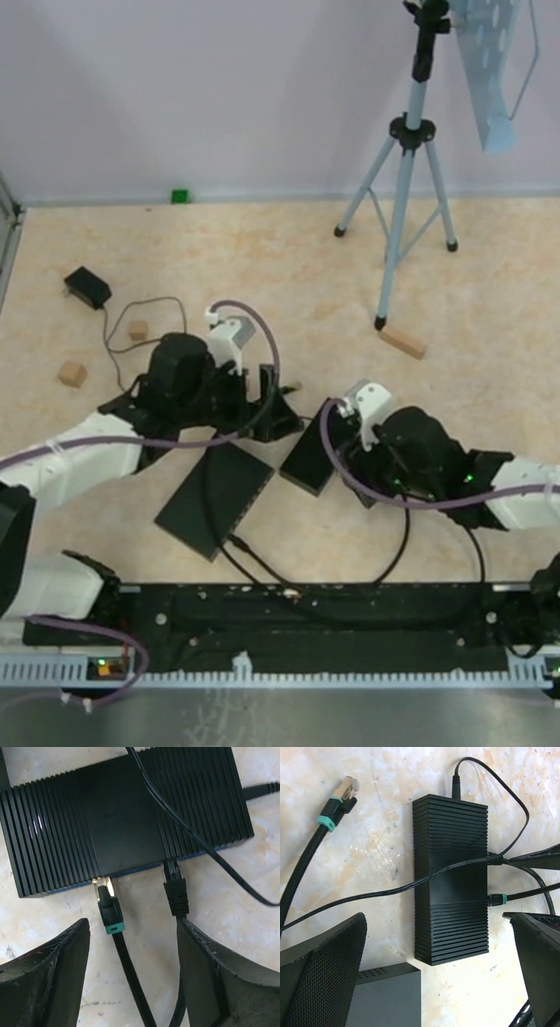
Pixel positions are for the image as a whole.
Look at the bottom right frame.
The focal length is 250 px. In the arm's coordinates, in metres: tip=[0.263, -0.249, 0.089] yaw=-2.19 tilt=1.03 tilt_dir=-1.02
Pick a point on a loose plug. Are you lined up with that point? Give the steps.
Loose plug: at (346, 789)
Spot straight below the gripper: (391, 912)
Offset right in the picture ~ -0.042 m
Offset up in the picture ~ 0.089 m
Picture right, in the arm's axes = (cos(yaw), sin(yaw)) = (cos(-2.19), sin(-2.19)) = (-0.580, -0.814)
Picture up, in the arm's axes = (-sin(yaw), cos(yaw)) = (0.814, -0.580)
Move = offset right * picture right + offset up * picture up = -0.042 * (-0.580, -0.814) + 0.089 * (0.814, -0.580) = (0.097, -0.017) m
Target = tip + move = (0.263, -0.249) + (0.097, -0.017) = (0.360, -0.266) m
Distance to move = sqrt(0.097**2 + (-0.017)**2) = 0.098 m
Lined up (within 0.02 m)? 0.098 >= 0.02, so no
